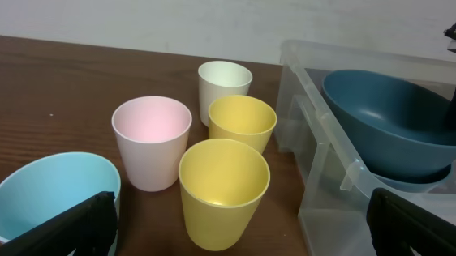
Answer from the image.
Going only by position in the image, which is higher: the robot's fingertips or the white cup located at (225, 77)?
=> The white cup located at (225, 77) is higher in the image.
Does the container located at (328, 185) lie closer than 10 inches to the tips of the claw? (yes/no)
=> Yes.
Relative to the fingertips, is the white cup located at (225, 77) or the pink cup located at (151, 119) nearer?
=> Should be the pink cup.
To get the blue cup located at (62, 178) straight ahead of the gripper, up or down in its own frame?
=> To aim directly at the blue cup located at (62, 178), the end effector must shift, in its own frame, down.
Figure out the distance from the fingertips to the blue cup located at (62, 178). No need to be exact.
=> The blue cup located at (62, 178) is 7 inches away.
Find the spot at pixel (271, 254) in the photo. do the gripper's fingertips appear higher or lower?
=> The gripper's fingertips are higher in the photo.
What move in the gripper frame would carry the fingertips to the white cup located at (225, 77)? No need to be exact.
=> The fingertips will meet the white cup located at (225, 77) after a gripper-frame move of 1 inch left, 2 inches down and 12 inches forward.
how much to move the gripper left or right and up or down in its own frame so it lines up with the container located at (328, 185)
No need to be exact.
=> To line the gripper up with the container located at (328, 185) in its own frame, it should move 3 inches right and 3 inches down.
